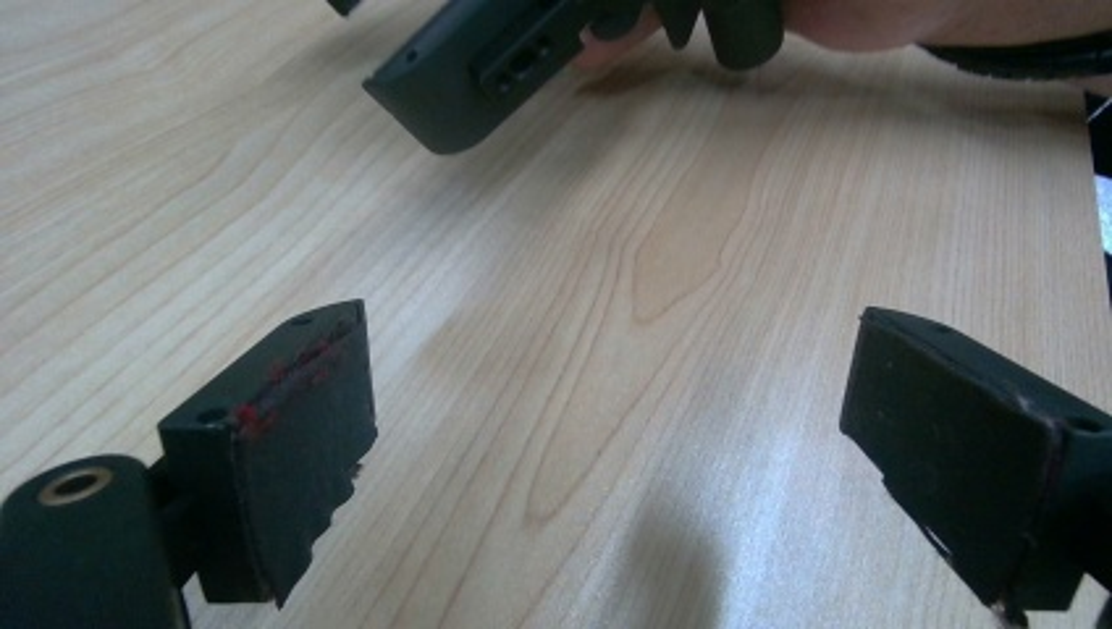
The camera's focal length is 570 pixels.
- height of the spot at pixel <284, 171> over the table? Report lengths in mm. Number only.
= 0
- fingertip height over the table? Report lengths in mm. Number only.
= 25
